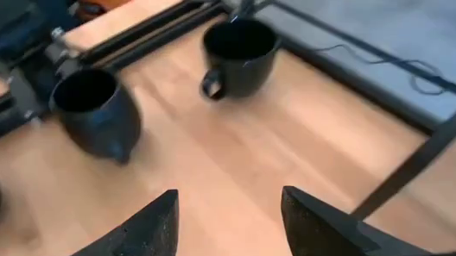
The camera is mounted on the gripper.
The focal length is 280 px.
[request] Toward the black-inside mug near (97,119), does the handle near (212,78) need to move up or down in the image?
[reply] down
[request] After a forward step of 400 millimeters, would the gripper's fingertips sit beyond the black-inside mug? Yes or no?
[reply] yes
[request] In this photo, is the gripper on the right or the left side of the black-inside mug?
[reply] right
[request] which direction does the black-inside mug need to be dragged to reach the handle, right or left?
[reply] right
